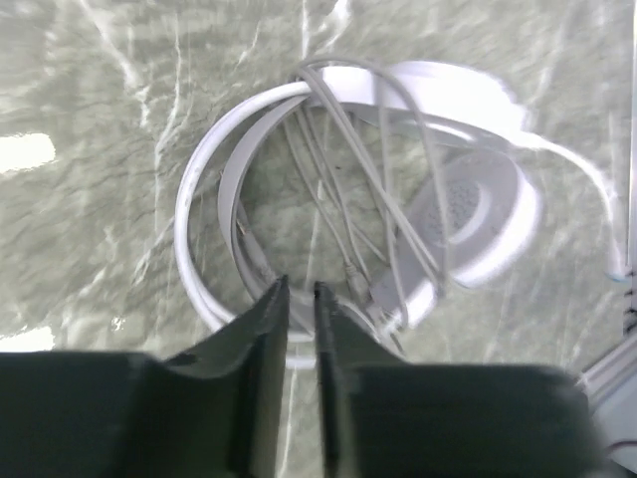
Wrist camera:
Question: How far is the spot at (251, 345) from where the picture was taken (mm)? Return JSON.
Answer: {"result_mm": 86}

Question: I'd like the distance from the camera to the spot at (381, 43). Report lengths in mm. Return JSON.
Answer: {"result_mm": 274}

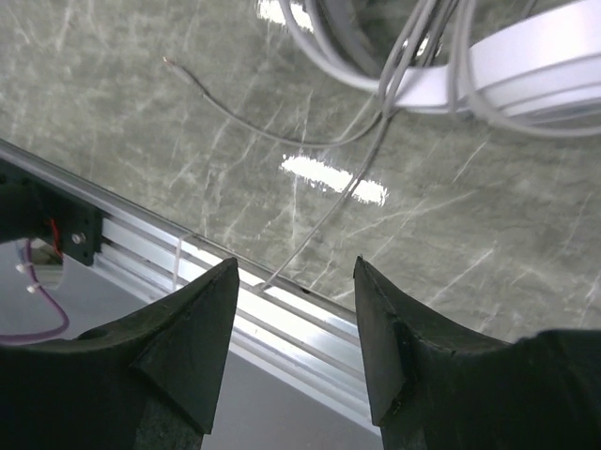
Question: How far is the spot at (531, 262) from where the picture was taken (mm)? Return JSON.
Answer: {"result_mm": 232}

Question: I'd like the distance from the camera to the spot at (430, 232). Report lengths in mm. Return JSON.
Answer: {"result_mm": 254}

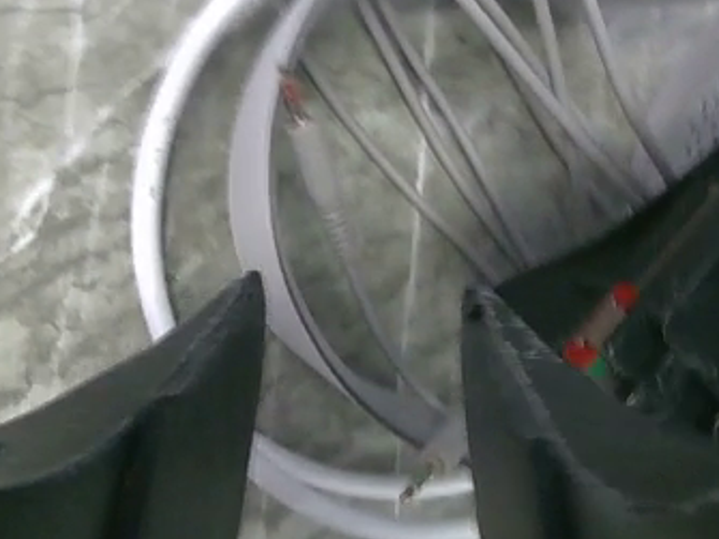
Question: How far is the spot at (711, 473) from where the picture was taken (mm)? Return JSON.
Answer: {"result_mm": 73}

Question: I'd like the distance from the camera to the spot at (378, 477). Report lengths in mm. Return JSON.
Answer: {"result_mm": 248}

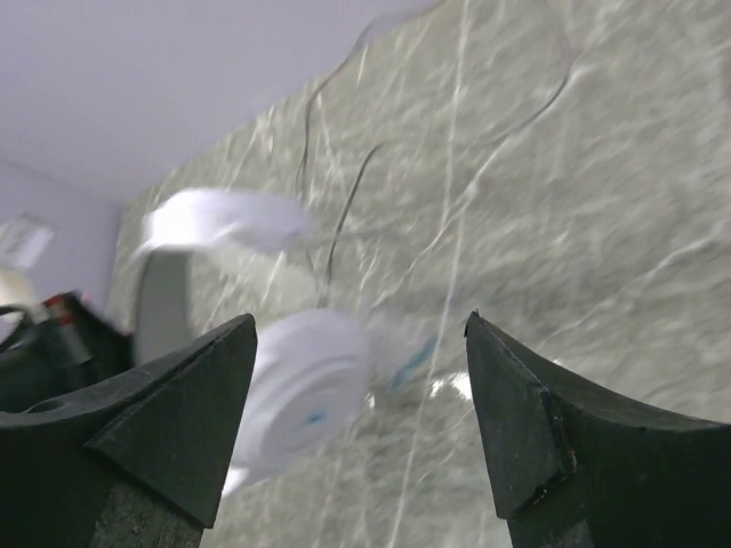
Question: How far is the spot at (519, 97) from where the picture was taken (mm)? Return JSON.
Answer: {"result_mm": 441}

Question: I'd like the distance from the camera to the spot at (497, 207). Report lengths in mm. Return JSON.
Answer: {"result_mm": 422}

